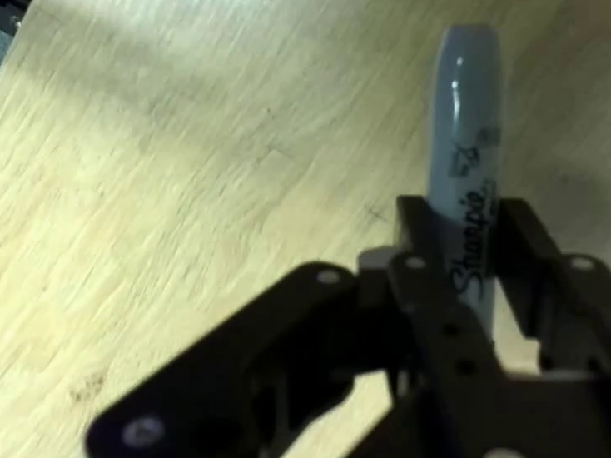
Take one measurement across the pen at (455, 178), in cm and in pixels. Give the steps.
Real size: about 1.8 cm
Edge pixels: (427, 178), (497, 180)
Apparent size = sqrt((497 - 427)^2 + (180 - 178)^2) = 70 px
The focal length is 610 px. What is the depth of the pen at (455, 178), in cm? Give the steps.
Distance from the camera = focal length * real size / apparent size = 610 * 1.8 / 70 = 15.7 cm
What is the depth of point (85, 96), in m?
0.303
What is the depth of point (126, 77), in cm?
30.0
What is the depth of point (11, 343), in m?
0.355
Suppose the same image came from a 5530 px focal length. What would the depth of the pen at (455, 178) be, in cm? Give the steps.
Distance from the camera = focal length * real size / apparent size = 5530 * 1.8 / 70 = 142.2 cm
